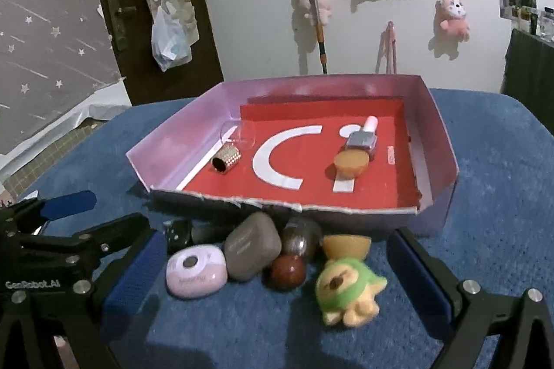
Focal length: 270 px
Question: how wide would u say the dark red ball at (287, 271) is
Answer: 27 millimeters

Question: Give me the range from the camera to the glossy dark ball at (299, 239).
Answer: 197 millimeters

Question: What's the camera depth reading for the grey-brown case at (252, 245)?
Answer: 194 millimeters

